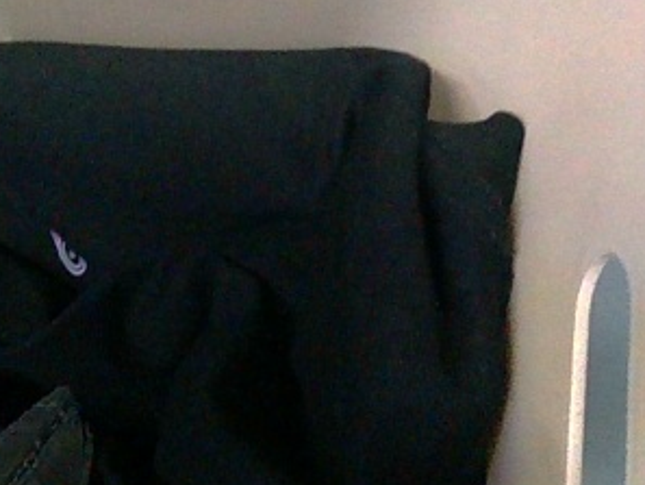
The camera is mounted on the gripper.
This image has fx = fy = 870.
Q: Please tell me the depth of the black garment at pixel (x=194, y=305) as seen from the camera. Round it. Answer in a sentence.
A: In this image, the depth of the black garment at pixel (x=194, y=305) is roughly 28 cm.
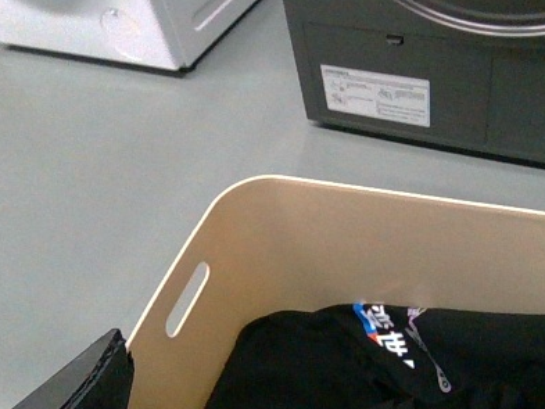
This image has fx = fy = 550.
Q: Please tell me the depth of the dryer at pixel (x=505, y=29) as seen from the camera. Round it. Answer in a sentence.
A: In this image, the depth of the dryer at pixel (x=505, y=29) is roughly 66 cm.
